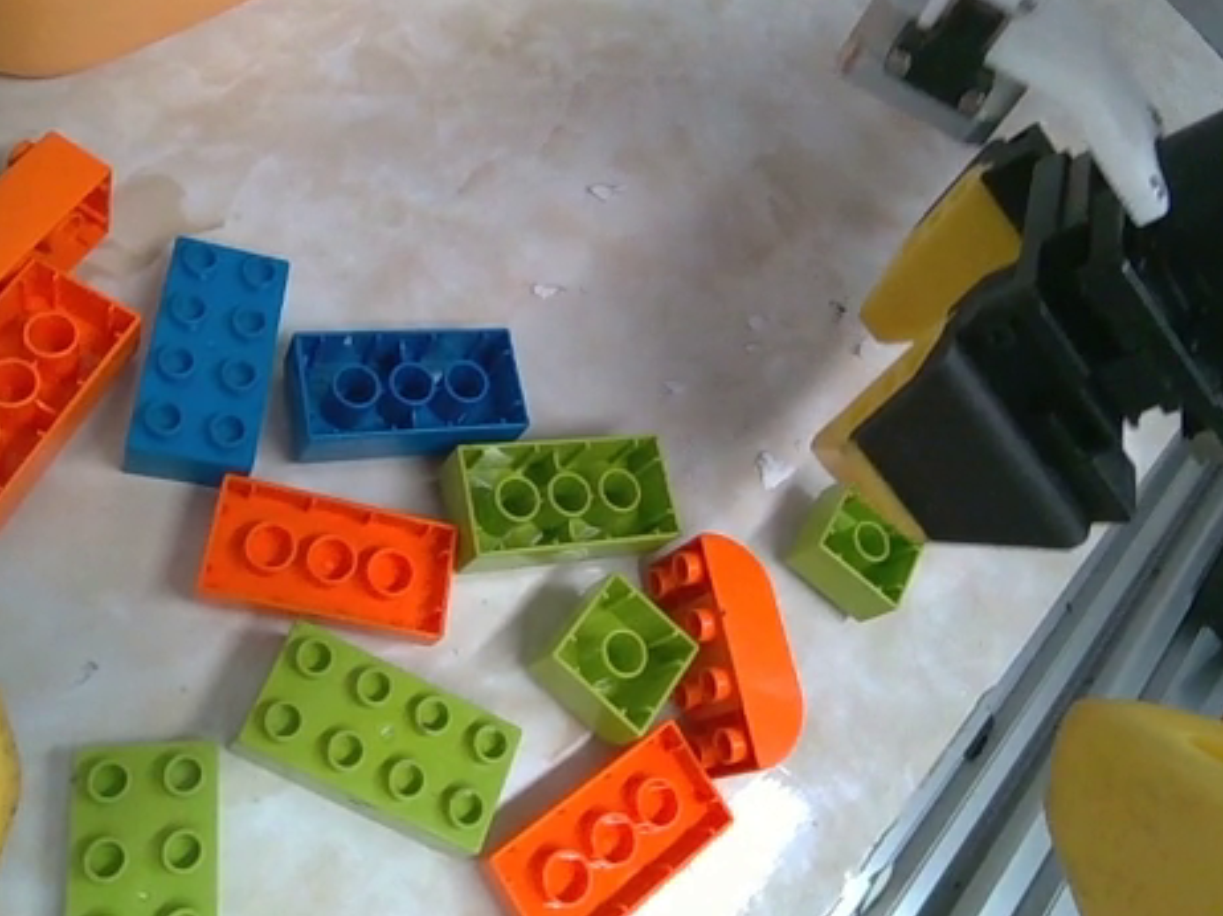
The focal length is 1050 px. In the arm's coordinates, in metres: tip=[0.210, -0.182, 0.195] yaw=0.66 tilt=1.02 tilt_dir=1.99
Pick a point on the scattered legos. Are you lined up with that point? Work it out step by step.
Scattered legos: pixel (371, 382)
Going straight down, the gripper lands at: (241, 873)
Offset right in the picture ~ 0.015 m
Offset up in the picture ~ 0.122 m
Picture right, in the arm's axes = (cos(yaw), sin(yaw)) = (cos(0.66), sin(0.66)) = (0.790, 0.613)
Picture up, in the arm's axes = (-sin(yaw), cos(yaw)) = (-0.613, 0.790)
Move = offset right * picture right + offset up * picture up = 0.015 * (0.790, 0.613) + 0.122 * (-0.613, 0.790) = (-0.063, 0.106) m
Target = tip + move = (0.210, -0.182) + (-0.063, 0.106) = (0.147, -0.076) m
Distance to move = sqrt((-0.063)**2 + 0.106**2) = 0.123 m
Lined up (within 0.02 m)? 0.123 >= 0.02, so no
